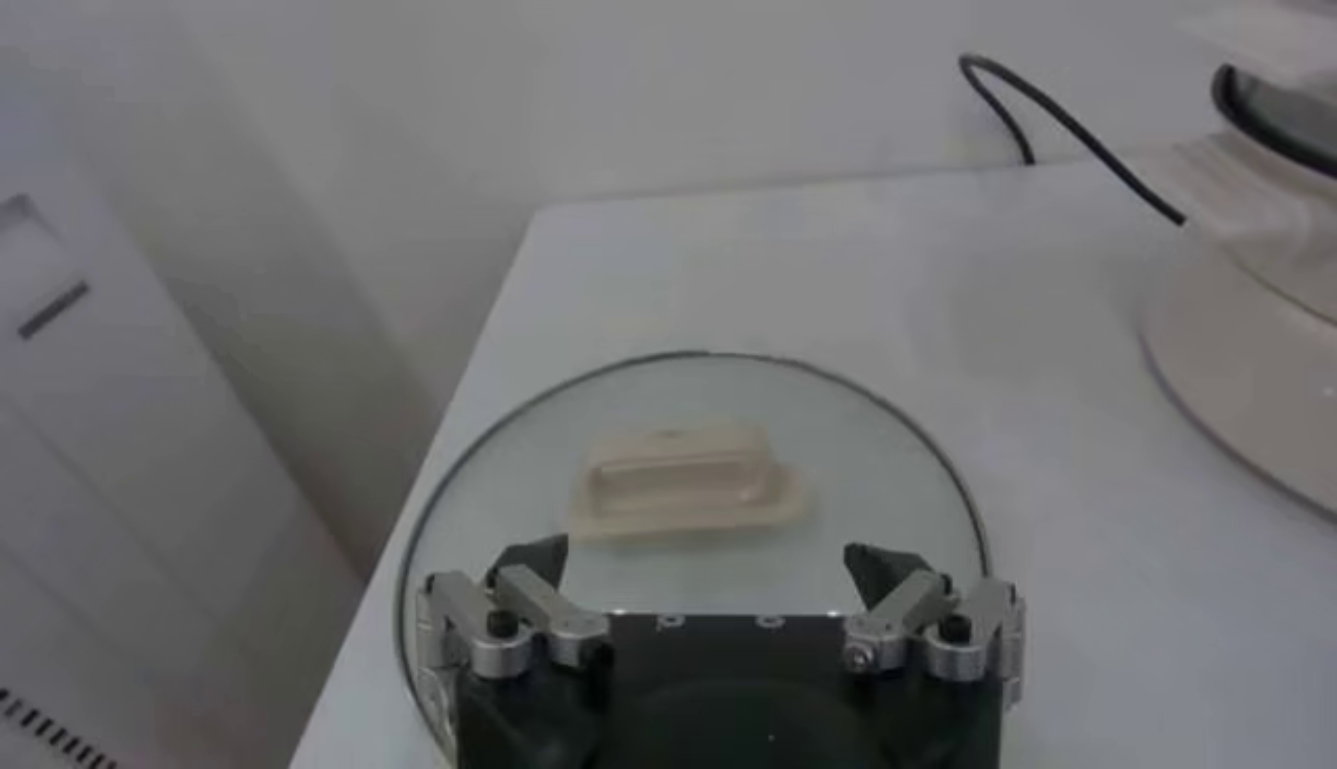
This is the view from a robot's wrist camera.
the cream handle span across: 5cm
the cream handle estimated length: 10cm
